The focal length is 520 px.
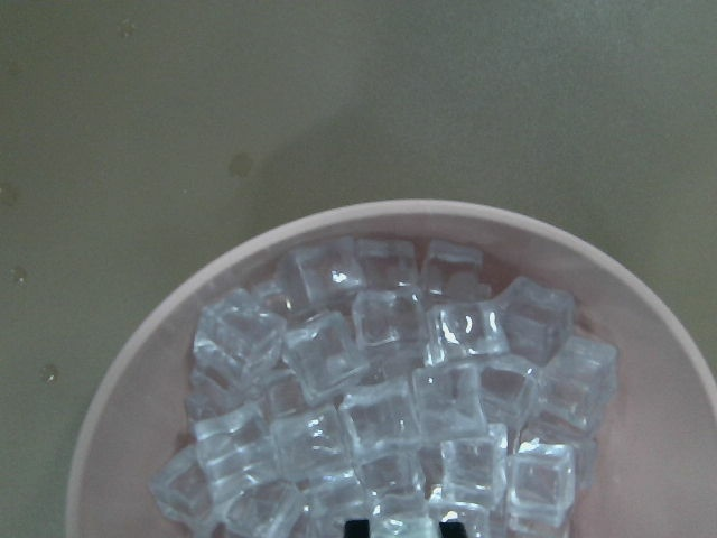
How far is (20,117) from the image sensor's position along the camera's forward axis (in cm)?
22.5

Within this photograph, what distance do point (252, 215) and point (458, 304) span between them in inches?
4.13

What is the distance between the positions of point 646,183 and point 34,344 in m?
0.293

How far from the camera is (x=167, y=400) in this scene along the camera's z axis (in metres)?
0.187

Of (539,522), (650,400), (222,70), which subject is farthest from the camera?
(222,70)

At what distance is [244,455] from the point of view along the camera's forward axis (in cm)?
18.4

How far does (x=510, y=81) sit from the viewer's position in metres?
0.231

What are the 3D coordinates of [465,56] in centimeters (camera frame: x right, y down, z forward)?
(4.7, -9.3, 22.8)

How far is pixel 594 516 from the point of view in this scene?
8.14 inches

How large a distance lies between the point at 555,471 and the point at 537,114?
15.1cm

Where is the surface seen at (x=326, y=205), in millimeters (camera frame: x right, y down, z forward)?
(-15, -28, 236)

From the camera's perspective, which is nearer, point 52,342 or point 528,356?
point 528,356

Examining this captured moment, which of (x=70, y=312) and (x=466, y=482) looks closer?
(x=466, y=482)

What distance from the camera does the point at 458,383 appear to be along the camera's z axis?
18.5cm

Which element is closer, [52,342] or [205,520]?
[205,520]

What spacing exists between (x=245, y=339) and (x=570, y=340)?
11.5cm

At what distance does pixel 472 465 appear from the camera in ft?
0.626

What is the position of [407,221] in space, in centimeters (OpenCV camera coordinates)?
(1.5, -1.4, 16.0)

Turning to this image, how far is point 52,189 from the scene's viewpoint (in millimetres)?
230

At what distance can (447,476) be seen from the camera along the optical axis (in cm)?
18.9

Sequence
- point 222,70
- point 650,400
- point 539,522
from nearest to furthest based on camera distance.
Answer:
point 650,400
point 539,522
point 222,70

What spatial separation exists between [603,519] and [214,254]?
7.74 inches

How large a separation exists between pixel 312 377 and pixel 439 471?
0.058 meters
